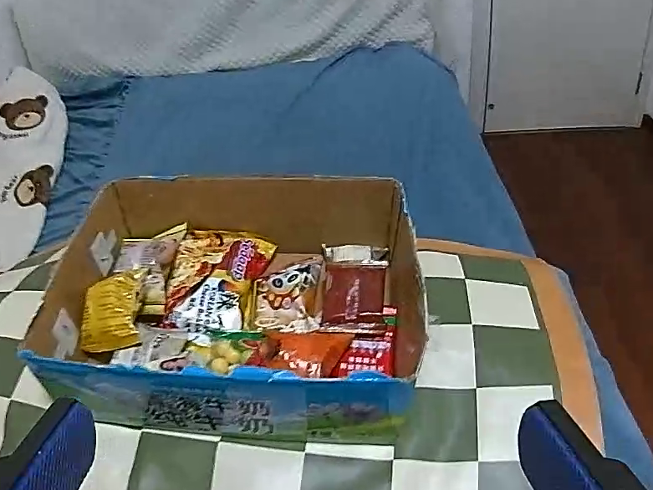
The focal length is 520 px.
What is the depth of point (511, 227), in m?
1.062
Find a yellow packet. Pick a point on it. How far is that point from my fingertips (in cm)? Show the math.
Where the fingertips would meet: pixel (308, 395), depth ≈ 12.9 cm
Yellow packet: pixel (110, 300), depth ≈ 47.7 cm
Forward = object depth − fingertip depth = 47.7 − 12.9 = 34.8 cm
Right of the fingertips ≈ -18.9 cm
Down from the fingertips ≈ 1.0 cm
Total distance = √(forward² + right² + down²) = √(34.8² + (-18.9)² + 1.0²) = 39.6 cm
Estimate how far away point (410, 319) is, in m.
0.451
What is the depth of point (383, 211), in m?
0.562
